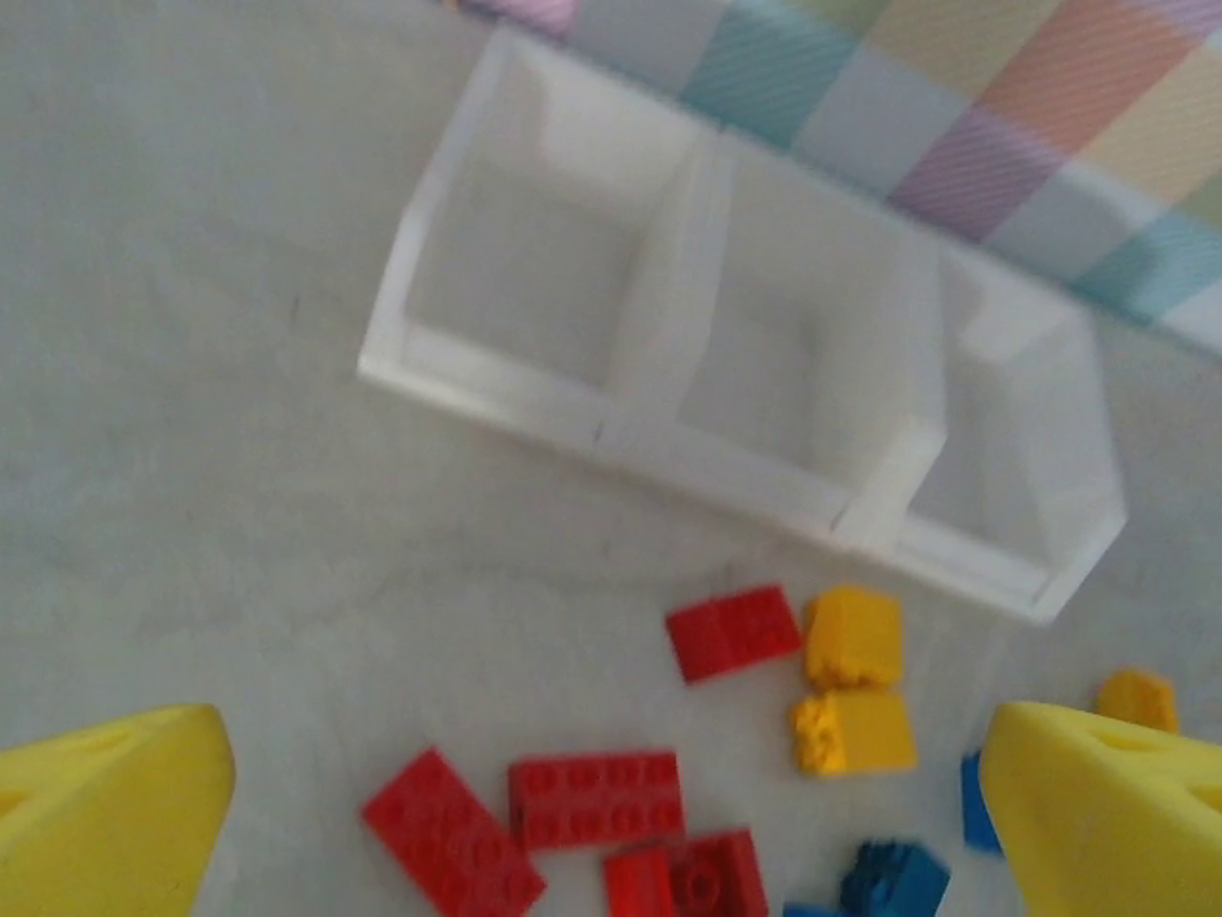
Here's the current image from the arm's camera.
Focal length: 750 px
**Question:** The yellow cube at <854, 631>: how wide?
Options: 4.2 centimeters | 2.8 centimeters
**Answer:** 4.2 centimeters

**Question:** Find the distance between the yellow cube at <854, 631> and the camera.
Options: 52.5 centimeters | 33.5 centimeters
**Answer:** 33.5 centimeters

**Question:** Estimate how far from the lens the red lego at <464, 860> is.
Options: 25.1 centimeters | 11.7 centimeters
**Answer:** 25.1 centimeters

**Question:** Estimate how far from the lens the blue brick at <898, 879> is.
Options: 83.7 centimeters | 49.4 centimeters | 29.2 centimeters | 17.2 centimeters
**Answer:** 29.2 centimeters

